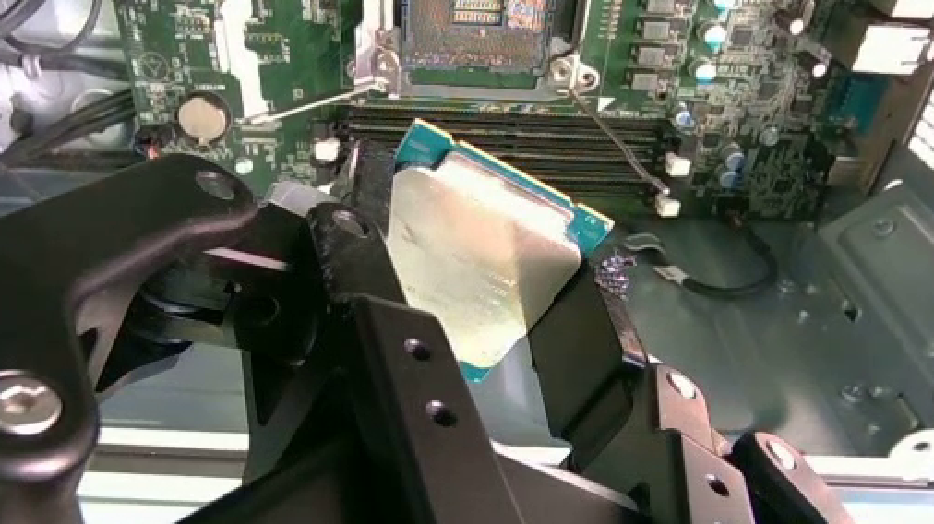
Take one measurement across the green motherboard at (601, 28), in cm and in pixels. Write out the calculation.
True size ≈ 30.3 cm
Opposite edges: (122, 28), (931, 28)
Size in pixels = 931 − 122 = 809 px
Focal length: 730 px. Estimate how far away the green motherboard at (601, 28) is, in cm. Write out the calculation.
Depth = focal length × true size ÷ size in pixels = 730 × 30.3 ÷ 809 = 27.3 cm
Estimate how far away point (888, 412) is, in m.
0.229
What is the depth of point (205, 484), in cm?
21.7
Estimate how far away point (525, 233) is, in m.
0.142
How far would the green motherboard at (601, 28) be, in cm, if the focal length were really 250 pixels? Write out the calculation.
Depth = focal length × true size ÷ size in pixels = 250 × 30.3 ÷ 809 = 9.4 cm
